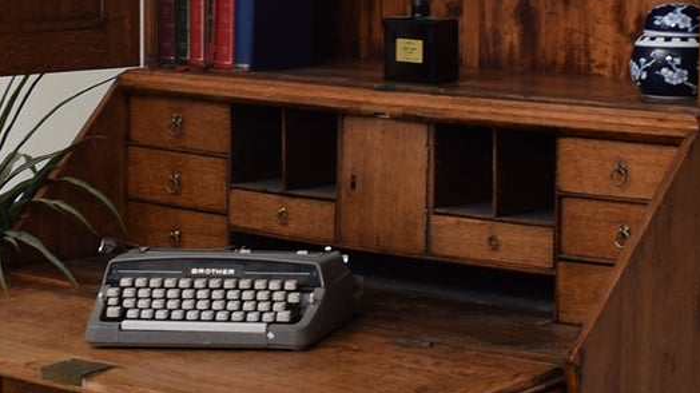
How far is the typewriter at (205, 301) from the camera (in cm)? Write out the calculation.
Edge pixels: (95, 297), (359, 301)
Real span ≈ 34.0 cm
Span in the image = √((359 - 95)² + (301 - 297)²) = 264 px
Focal length ≈ 2340 px
Distance from the camera = focal length · real span / span in the image = 2340 · 34.0 / 264 = 301.4 cm
